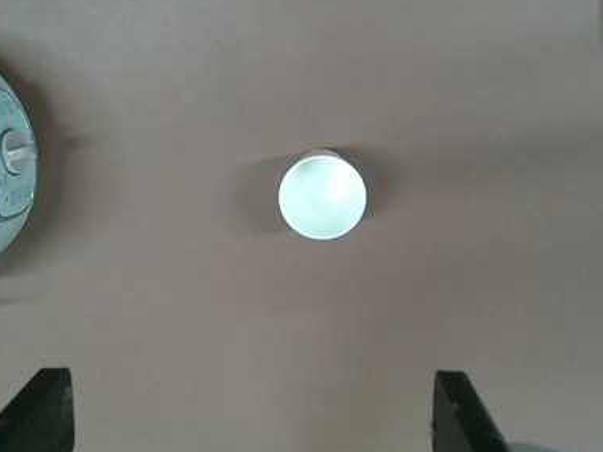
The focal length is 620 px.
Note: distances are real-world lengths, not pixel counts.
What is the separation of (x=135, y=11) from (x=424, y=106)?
298 mm

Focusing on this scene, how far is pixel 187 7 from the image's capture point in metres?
0.573

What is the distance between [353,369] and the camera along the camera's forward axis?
692 millimetres

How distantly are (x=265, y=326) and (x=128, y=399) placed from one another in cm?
17.9

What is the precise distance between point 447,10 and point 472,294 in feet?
0.974

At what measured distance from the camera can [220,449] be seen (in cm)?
72.5

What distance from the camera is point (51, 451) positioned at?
142 millimetres

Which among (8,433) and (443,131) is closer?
(8,433)

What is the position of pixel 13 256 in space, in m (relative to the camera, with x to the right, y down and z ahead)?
(-0.308, 0.033, 0.653)

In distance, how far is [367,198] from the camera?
63.2 cm

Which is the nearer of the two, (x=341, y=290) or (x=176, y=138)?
(x=176, y=138)

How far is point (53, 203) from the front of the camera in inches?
24.97

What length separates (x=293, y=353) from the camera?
0.687 meters

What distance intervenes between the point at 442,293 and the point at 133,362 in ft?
1.136

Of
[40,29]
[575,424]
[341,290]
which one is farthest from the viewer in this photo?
[575,424]

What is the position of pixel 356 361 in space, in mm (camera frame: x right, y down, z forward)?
(60, 147, 689)

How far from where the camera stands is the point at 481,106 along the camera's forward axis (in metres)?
0.603

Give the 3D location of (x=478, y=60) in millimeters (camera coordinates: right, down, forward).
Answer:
(173, -161, 589)

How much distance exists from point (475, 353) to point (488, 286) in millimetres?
78

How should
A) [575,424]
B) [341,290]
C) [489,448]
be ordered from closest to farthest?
[489,448] → [341,290] → [575,424]

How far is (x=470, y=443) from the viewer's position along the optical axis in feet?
0.401

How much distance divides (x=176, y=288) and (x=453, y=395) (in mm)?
550

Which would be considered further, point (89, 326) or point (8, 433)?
point (89, 326)
